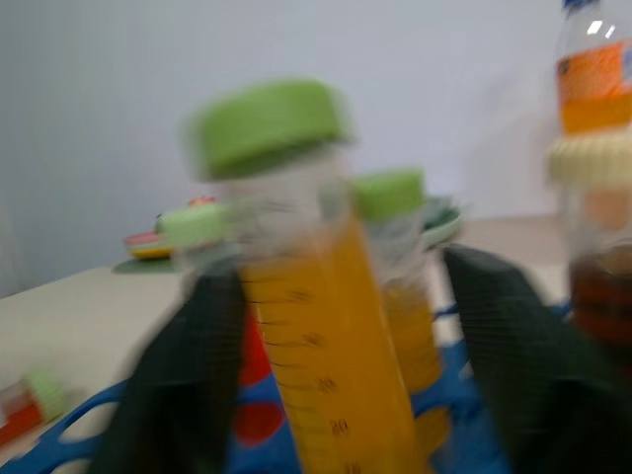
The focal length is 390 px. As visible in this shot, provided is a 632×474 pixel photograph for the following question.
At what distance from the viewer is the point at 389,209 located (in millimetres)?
121

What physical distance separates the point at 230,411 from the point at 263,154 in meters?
0.05

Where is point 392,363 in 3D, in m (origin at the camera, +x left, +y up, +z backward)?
(-0.019, -0.029, -0.089)

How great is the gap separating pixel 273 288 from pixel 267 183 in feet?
0.07

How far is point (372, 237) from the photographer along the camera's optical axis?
0.417 feet

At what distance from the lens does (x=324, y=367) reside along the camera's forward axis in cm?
8.2

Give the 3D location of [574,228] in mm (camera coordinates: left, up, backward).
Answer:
(-83, 2, -121)

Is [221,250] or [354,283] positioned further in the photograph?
[221,250]

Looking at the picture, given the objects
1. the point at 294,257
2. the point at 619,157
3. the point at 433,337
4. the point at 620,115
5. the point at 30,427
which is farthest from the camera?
the point at 620,115

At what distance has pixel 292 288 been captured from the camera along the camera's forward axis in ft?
0.26

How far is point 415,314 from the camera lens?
135 mm

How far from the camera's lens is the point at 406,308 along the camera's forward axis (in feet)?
0.44

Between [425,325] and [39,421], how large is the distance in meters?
0.25

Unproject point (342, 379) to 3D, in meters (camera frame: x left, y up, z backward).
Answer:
(-0.007, -0.030, -0.082)

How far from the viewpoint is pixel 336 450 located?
8.4 cm

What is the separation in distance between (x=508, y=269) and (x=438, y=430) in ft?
0.23

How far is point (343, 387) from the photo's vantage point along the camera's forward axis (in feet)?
0.27

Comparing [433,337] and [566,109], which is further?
[566,109]

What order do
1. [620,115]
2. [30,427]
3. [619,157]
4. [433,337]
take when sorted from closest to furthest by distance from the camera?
[619,157]
[433,337]
[30,427]
[620,115]

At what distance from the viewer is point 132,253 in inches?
27.61

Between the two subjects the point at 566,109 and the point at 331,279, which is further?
the point at 566,109

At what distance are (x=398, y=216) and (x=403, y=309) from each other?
3.4 cm

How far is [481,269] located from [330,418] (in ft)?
0.15
